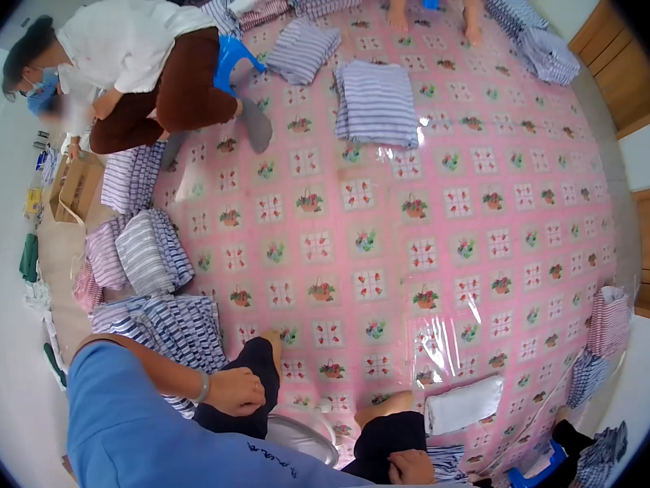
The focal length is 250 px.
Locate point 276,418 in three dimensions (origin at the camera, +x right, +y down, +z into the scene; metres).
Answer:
(-0.147, 0.553, 0.637)

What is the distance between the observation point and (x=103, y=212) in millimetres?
1053

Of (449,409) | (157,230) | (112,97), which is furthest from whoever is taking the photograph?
(157,230)

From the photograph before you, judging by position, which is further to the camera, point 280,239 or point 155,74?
point 280,239

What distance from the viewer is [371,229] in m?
0.761

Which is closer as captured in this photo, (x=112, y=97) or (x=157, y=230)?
(x=112, y=97)

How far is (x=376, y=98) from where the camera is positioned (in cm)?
67.7

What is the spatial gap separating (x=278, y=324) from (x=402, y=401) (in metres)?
0.529

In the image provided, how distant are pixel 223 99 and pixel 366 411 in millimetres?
1099

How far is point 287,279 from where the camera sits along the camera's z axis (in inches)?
31.81

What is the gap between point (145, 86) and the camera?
0.477m

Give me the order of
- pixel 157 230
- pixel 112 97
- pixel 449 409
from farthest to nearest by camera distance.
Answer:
pixel 157 230 > pixel 449 409 > pixel 112 97

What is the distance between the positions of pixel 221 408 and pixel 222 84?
92.5 cm

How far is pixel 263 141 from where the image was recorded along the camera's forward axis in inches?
31.81

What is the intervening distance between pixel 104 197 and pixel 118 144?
37.1 cm

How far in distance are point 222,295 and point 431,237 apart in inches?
29.44

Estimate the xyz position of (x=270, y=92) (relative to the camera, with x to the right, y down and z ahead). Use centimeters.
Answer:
(-21.2, -59.9, 83.6)

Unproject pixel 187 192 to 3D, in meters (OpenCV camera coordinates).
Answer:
(-0.545, -0.206, 0.871)

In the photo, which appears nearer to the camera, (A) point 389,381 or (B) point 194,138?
(A) point 389,381

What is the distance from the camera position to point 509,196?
691mm

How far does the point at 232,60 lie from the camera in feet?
2.183

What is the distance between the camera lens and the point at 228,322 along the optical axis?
83.8cm

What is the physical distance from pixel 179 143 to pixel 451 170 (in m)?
1.083
